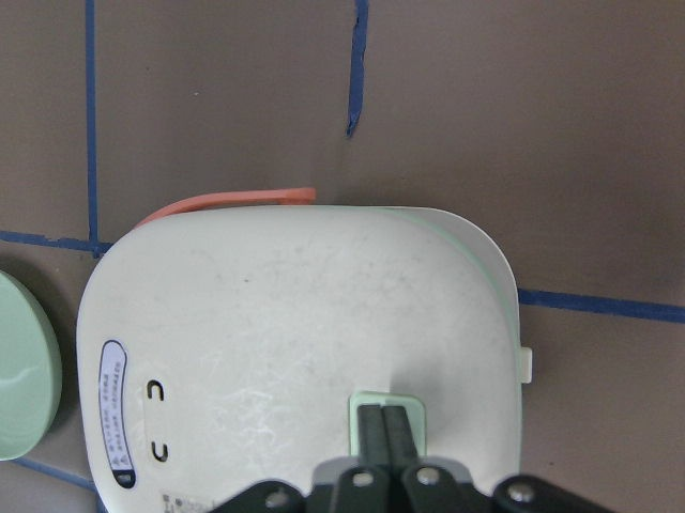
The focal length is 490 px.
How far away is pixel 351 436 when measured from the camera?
0.547 feet

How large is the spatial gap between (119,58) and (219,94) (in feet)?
0.346

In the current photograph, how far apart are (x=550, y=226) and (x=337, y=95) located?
0.168m

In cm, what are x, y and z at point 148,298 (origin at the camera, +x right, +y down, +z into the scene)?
(-7.7, 1.8, 19.1)

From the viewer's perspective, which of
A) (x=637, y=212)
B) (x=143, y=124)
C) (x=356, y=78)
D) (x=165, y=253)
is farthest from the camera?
(x=143, y=124)

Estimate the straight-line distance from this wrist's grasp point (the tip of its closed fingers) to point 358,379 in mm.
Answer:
20

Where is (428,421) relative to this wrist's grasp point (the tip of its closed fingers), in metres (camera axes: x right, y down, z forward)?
(0.015, -0.006, 0.000)

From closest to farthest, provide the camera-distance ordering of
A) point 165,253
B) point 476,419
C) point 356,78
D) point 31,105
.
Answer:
1. point 476,419
2. point 165,253
3. point 356,78
4. point 31,105

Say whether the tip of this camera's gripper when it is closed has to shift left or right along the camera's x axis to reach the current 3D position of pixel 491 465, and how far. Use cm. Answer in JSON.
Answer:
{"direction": "right", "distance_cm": 3.6}

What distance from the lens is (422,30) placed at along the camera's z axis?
1.060 ft

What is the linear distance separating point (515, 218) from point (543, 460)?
16.2 centimetres

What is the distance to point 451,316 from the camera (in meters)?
0.157

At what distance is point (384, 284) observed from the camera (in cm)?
16.0

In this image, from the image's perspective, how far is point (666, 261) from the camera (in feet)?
0.949

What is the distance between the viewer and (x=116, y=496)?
21.0cm

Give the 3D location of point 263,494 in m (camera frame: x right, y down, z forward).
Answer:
(-0.018, 0.051, 0.105)

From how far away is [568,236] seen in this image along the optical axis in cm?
30.6

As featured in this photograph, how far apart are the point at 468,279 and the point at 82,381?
169mm

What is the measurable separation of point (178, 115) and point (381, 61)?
0.173 metres

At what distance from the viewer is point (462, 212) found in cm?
32.7

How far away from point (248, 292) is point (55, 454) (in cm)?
46.0

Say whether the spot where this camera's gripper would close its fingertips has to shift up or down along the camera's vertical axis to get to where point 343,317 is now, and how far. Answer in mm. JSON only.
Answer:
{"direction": "up", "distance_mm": 39}

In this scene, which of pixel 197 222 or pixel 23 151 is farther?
pixel 23 151

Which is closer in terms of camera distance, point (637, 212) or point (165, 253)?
point (165, 253)

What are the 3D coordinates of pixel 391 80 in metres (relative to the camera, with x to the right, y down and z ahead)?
(0.029, -0.117, 0.334)

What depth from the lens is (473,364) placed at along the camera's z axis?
0.516ft

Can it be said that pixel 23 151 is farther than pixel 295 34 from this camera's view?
Yes
